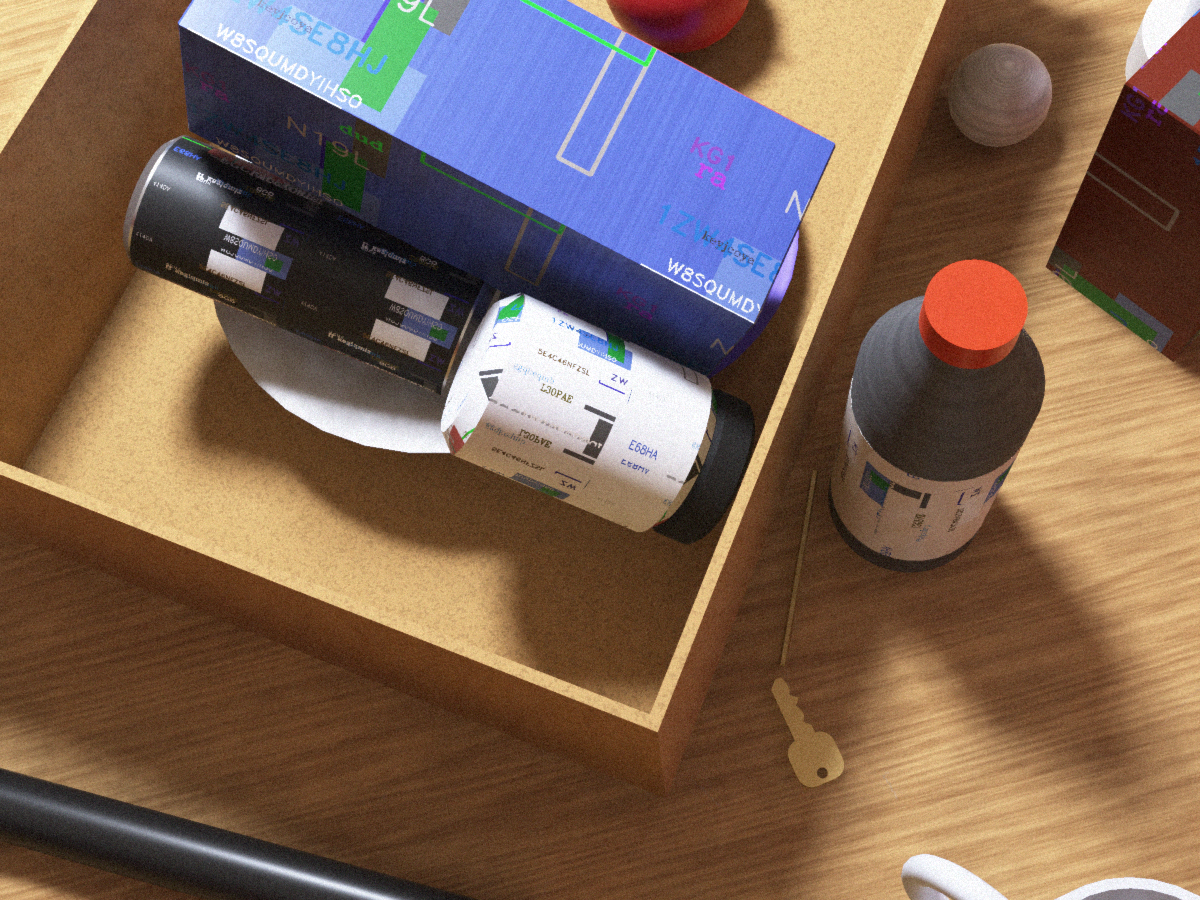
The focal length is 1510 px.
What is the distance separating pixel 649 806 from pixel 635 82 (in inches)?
10.27

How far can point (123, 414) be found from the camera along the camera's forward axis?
63.0 centimetres

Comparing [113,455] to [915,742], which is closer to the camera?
[915,742]

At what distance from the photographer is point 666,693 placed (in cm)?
45.3

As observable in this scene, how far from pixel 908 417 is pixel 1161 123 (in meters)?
0.144

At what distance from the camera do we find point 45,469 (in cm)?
62.3

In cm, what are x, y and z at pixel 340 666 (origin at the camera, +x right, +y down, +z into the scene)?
(-10.0, 8.4, 58.3)

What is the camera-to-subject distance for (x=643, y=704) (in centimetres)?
57.0

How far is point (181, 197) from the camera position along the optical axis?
542 millimetres

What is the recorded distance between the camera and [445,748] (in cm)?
57.2

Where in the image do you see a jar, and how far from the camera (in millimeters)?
[597,421], 501 millimeters

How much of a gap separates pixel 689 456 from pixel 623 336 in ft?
0.199

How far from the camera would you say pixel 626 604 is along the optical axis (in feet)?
1.921

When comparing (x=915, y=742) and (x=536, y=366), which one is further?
(x=915, y=742)

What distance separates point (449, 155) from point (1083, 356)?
0.285m

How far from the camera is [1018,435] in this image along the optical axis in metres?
0.481

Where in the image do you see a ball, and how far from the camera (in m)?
(1000, 94), 0.621 m

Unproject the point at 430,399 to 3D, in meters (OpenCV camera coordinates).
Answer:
(-0.066, -0.020, 0.584)

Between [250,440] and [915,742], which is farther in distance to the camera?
[250,440]
